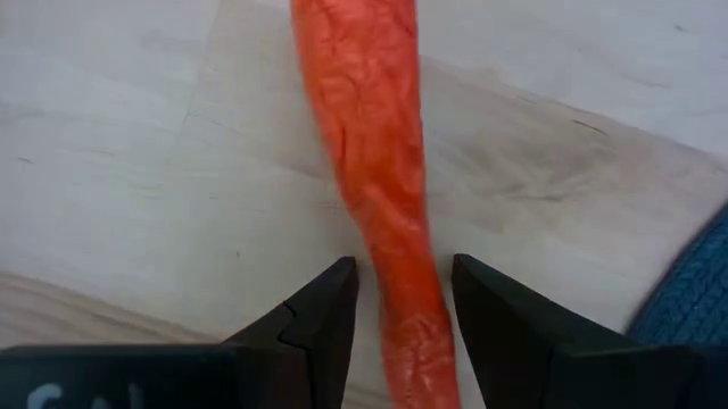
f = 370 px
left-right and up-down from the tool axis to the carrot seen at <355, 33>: Left by 1 centimeter, then up by 7 centimeters.
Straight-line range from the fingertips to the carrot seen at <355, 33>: 7 centimeters.
